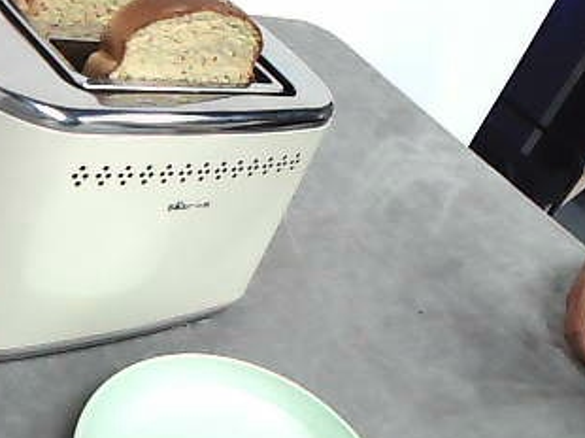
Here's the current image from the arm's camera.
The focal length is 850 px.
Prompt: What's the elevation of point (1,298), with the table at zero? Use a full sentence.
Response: Point (1,298) is 61mm above the table.

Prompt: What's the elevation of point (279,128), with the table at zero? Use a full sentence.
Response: Relative to the table, the height of point (279,128) is 173mm.

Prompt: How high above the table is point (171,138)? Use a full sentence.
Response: Measured up from the table, point (171,138) is at 170mm.

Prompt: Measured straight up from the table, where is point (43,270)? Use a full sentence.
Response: Relative to the table, the height of point (43,270) is 83mm.

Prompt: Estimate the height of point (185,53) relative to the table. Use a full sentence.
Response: Relative to the table, the height of point (185,53) is 201mm.

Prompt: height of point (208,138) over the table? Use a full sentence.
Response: Point (208,138) is 170mm above the table.

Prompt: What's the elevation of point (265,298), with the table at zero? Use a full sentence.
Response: Point (265,298) is 0mm above the table.

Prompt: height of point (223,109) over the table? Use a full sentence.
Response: Point (223,109) is 183mm above the table.

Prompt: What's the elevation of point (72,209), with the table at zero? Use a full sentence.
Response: Point (72,209) is 126mm above the table.

